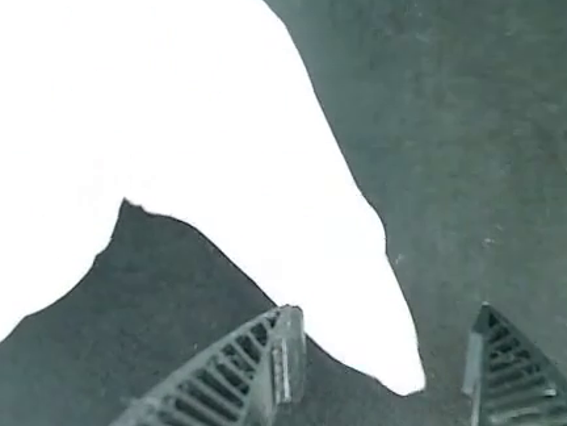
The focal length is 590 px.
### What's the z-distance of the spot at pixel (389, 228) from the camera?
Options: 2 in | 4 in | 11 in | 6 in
6 in

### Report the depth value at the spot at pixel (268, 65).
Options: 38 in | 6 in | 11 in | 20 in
6 in

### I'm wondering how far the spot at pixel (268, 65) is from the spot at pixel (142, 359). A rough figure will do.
4 in.

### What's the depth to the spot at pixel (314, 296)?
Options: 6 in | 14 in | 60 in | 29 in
6 in

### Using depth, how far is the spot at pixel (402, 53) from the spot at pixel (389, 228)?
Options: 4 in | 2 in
2 in

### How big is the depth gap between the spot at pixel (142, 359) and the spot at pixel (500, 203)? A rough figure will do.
1 in.

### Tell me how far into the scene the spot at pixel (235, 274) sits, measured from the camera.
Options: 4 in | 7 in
7 in

